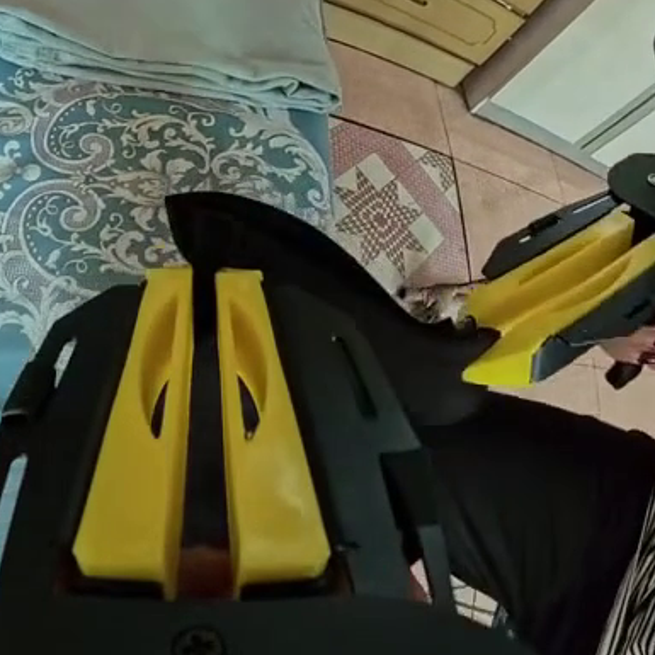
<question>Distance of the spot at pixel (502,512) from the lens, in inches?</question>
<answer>20.8 in</answer>
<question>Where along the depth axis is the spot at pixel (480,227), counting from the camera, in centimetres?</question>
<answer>190.4 cm</answer>
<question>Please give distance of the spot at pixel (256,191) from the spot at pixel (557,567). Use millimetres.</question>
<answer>591 mm</answer>
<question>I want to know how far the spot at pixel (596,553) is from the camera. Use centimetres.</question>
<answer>49.8 cm</answer>
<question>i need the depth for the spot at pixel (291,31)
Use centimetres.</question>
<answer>65.6 cm</answer>
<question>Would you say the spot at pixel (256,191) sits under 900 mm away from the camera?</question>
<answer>Yes</answer>
